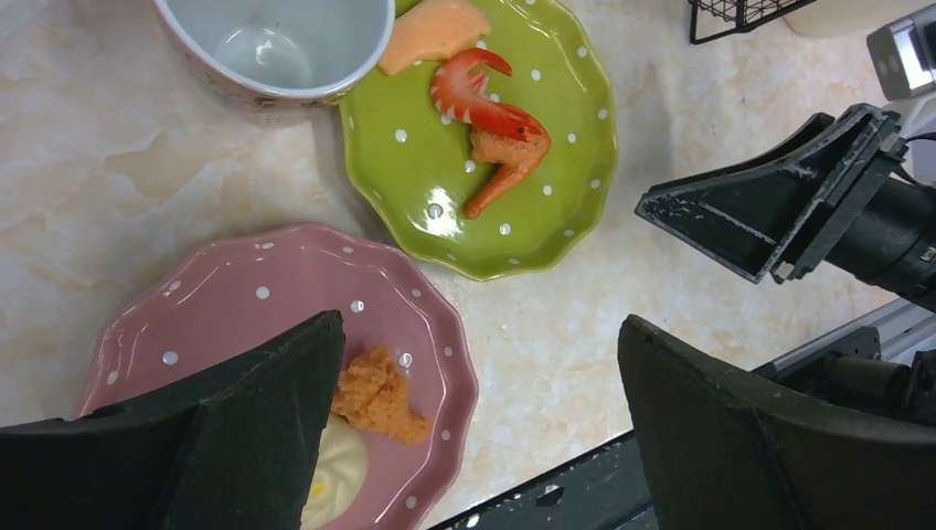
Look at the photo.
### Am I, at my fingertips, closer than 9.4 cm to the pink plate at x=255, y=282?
no

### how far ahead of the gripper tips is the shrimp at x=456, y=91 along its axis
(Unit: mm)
176 mm

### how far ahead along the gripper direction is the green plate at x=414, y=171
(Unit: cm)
14.6 cm

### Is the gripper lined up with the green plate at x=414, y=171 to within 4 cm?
no

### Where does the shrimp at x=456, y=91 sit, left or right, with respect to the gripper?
left

